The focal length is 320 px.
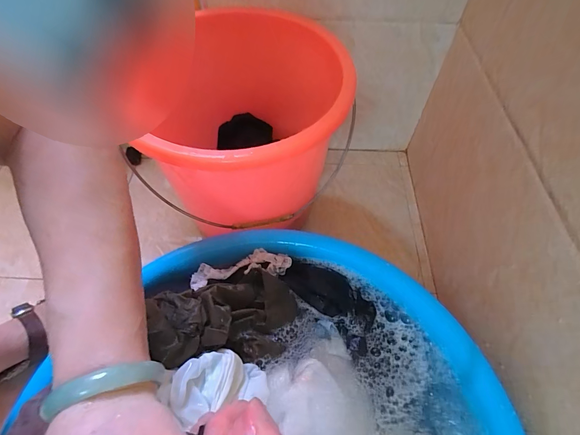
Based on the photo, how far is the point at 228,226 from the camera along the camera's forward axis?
0.468m

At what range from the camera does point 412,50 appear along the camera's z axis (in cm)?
54.6

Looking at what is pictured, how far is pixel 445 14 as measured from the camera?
1.658ft

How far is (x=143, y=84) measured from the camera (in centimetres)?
66.2

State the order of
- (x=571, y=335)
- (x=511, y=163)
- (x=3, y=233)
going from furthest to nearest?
1. (x=3, y=233)
2. (x=511, y=163)
3. (x=571, y=335)

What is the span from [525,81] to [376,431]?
414mm

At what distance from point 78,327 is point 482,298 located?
0.449 metres

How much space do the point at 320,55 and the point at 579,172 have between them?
1.132 feet

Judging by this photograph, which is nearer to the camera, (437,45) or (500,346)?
(500,346)

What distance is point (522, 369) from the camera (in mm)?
348

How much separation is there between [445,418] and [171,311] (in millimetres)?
307

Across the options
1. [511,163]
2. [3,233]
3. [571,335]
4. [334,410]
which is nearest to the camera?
[571,335]

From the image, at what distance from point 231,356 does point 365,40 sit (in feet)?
1.685

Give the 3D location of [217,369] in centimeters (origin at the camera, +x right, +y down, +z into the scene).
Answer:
(-7.3, 15.4, 32.5)

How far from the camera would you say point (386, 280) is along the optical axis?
1.329 feet

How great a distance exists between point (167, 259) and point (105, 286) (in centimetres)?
21.5

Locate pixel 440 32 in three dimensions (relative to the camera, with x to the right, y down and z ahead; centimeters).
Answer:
(24.1, -29.6, 51.4)

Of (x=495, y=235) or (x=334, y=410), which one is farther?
(x=495, y=235)

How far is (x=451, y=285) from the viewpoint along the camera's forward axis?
0.497 meters

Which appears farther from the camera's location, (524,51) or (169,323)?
(524,51)

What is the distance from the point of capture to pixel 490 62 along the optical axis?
0.424m

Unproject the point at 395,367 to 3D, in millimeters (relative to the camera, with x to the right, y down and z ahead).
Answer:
(119, 169, 362)

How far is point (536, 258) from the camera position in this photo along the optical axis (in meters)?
0.337
